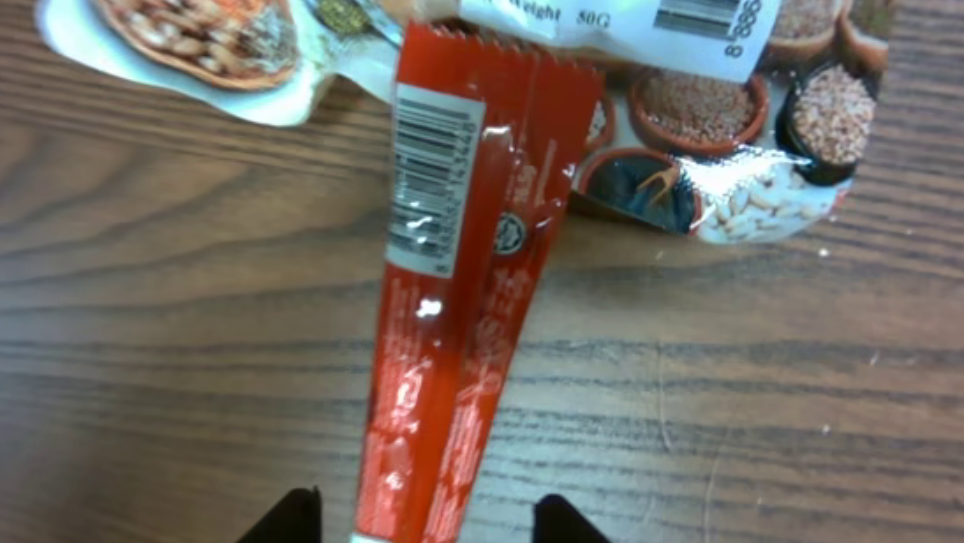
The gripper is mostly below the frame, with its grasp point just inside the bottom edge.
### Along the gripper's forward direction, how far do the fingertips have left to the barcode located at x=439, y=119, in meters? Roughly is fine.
0.03

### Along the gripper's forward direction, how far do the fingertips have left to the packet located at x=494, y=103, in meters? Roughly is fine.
0.03

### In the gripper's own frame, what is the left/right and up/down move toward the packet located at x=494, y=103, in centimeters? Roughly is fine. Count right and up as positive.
[1, 6]

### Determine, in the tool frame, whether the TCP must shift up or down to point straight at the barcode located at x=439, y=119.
up

